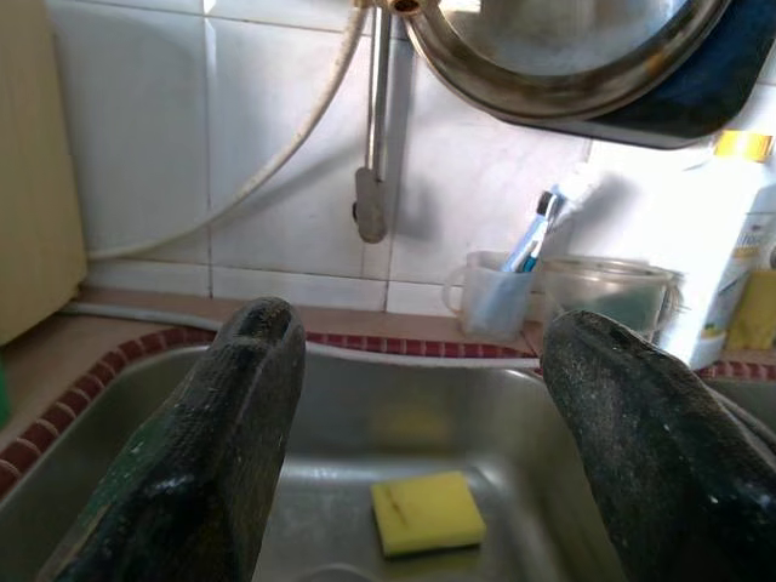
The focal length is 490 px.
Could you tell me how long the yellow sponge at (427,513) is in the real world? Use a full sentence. End to end, the yellow sponge at (427,513) spans about 3.9 inches.
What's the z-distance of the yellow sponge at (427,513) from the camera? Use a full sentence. The camera sees the yellow sponge at (427,513) at a depth of 17.9 inches.
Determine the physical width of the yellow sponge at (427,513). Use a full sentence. The real-world width of the yellow sponge at (427,513) is close to 2.8 inches.
